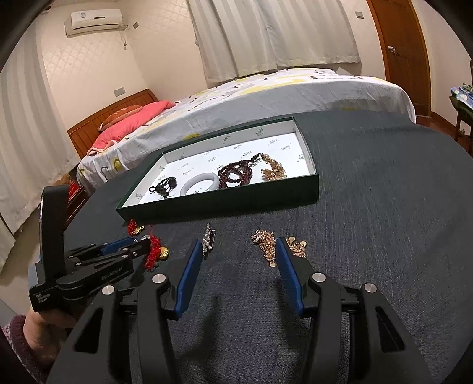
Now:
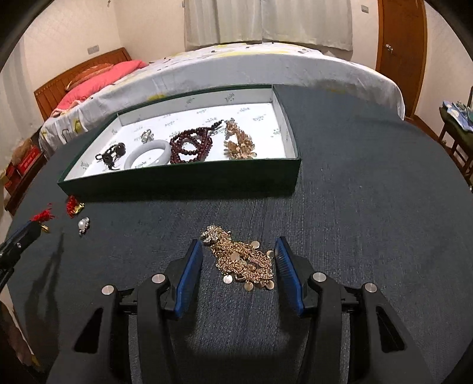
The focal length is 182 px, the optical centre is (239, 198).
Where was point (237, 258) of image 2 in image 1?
hidden
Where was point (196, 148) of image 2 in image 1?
[239, 177]
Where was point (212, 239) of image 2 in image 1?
[260, 239]
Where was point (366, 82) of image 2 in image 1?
[374, 94]
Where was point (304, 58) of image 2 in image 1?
[317, 84]
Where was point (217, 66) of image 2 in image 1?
[243, 103]
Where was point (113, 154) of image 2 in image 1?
[166, 186]
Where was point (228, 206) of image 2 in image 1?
[270, 216]
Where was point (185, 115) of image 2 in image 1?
[224, 151]
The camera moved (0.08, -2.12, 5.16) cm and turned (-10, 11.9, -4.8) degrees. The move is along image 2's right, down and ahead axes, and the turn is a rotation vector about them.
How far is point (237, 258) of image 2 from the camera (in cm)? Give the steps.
In image 1: hidden, so can't triangulate
Estimated depth ~ 12.0 cm
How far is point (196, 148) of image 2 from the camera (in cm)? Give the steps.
In image 1: (239, 177)
Lens distortion: small
Without the rotation = (239, 177) rotated by (10, -11.9, 4.8) degrees = (203, 141)
Disparity in x = 203 - 196 = 7 px, too small to triangulate
Estimated depth ~ 21.0 cm
